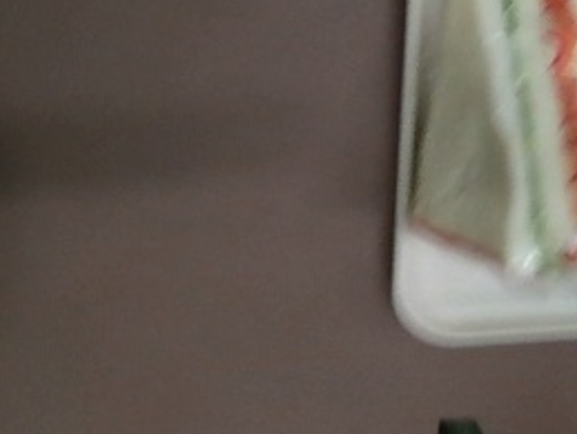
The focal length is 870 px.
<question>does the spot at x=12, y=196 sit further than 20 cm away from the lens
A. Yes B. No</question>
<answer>A</answer>
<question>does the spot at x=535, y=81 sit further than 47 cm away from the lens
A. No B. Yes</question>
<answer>A</answer>
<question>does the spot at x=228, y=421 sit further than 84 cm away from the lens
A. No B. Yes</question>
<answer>A</answer>
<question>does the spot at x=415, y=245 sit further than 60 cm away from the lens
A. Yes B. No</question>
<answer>B</answer>
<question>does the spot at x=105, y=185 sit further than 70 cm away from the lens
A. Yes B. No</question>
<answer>B</answer>
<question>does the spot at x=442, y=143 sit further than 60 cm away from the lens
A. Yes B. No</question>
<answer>B</answer>
